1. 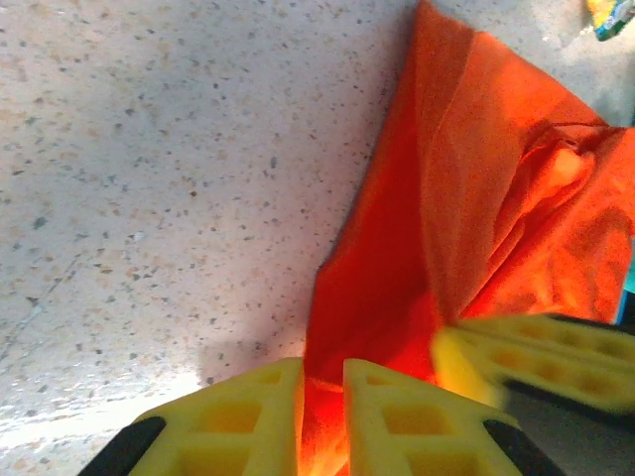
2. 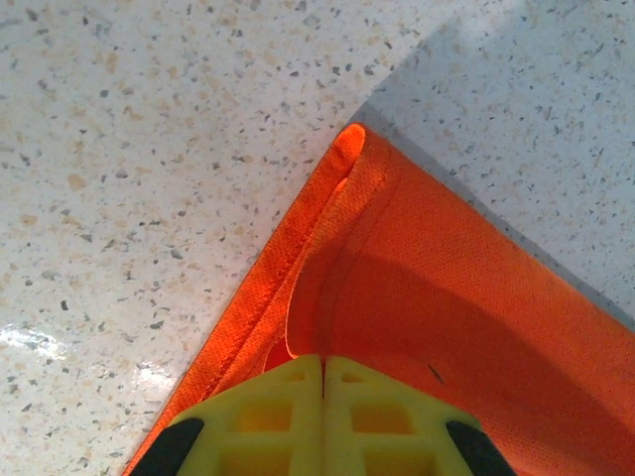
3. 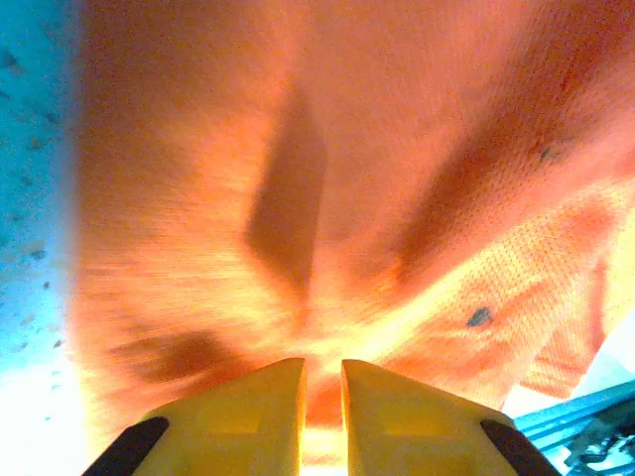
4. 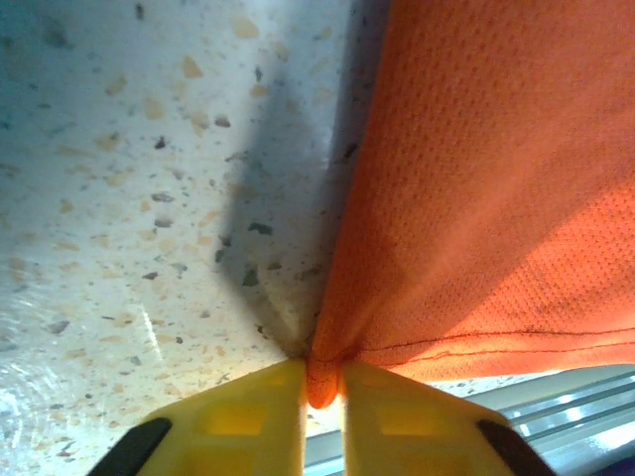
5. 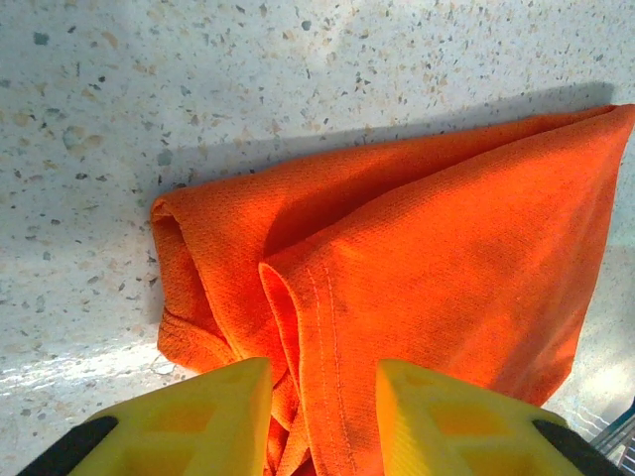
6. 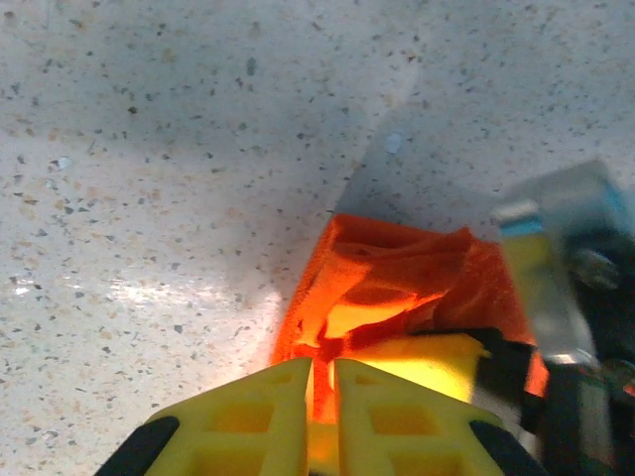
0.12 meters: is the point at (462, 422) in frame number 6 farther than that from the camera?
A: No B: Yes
A: No
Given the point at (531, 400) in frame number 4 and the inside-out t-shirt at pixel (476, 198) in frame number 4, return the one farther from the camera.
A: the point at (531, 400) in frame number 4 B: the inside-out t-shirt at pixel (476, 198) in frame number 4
A: the point at (531, 400) in frame number 4
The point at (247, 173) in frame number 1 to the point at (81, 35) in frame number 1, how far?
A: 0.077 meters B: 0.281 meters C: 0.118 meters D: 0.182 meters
A: 0.077 meters
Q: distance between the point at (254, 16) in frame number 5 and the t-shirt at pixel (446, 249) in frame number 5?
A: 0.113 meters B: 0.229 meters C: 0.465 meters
A: 0.113 meters
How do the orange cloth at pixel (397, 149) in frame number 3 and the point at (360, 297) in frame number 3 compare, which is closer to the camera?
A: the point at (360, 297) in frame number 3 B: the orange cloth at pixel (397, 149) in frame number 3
B: the orange cloth at pixel (397, 149) in frame number 3
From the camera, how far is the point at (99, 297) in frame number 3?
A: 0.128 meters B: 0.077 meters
B: 0.077 meters
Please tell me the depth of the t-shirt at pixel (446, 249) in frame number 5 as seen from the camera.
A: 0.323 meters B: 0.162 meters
B: 0.162 meters
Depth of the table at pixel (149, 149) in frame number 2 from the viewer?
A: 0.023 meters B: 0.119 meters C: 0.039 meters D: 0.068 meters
B: 0.119 meters
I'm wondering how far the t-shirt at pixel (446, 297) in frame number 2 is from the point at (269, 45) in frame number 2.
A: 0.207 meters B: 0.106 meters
B: 0.106 meters
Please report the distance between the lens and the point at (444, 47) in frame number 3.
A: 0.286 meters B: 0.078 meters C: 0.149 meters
B: 0.078 meters
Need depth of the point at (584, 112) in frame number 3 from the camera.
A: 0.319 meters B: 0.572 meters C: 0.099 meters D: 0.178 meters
C: 0.099 meters
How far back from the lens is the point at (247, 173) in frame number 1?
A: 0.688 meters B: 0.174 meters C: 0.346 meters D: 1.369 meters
B: 0.174 meters
